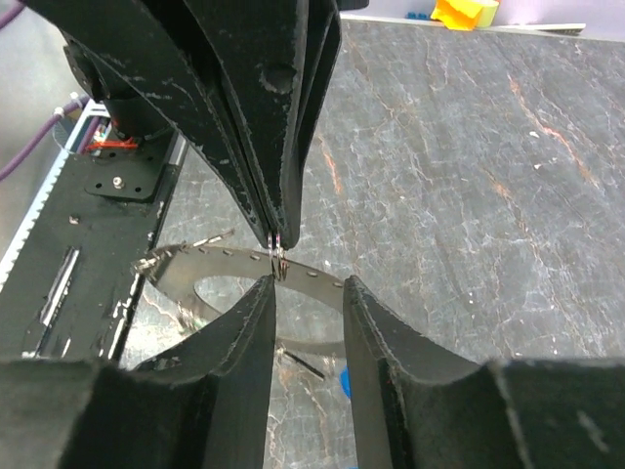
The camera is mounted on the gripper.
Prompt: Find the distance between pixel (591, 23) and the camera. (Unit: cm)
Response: 61.9 cm

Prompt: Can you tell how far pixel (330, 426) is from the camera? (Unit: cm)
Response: 31.9 cm

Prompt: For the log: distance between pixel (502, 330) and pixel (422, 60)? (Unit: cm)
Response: 35.2 cm

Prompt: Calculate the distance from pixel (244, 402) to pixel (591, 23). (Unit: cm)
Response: 76.9 cm

